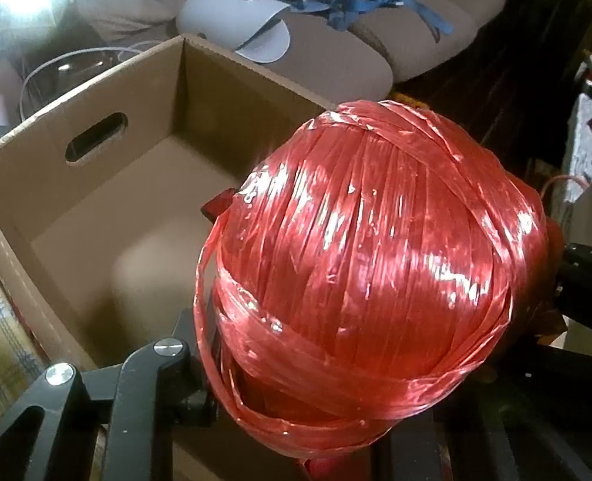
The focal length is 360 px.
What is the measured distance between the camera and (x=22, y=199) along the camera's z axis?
23.9 centimetres

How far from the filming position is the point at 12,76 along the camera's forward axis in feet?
1.56

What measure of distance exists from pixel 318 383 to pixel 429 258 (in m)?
0.03

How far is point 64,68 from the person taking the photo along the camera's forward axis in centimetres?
30.7

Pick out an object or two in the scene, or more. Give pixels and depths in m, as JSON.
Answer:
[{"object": "open box", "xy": [50, 137], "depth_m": 0.231}]

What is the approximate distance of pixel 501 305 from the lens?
0.07 metres

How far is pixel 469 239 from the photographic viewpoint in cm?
6.7

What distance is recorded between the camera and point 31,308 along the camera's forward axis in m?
0.15

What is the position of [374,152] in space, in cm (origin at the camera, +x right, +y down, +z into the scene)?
(1.7, -1.9, 7.6)

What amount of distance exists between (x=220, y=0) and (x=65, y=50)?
33.1 cm

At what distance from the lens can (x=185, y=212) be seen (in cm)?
31.4

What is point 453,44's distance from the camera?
884mm

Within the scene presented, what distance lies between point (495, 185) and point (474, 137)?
1332 mm

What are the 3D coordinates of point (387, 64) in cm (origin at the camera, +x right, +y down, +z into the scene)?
(21.8, -39.5, 74.2)

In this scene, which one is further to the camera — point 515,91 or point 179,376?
point 515,91

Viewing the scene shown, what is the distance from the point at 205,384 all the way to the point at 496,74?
6.351ft

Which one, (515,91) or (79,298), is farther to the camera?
(515,91)

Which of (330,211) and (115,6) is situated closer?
(330,211)
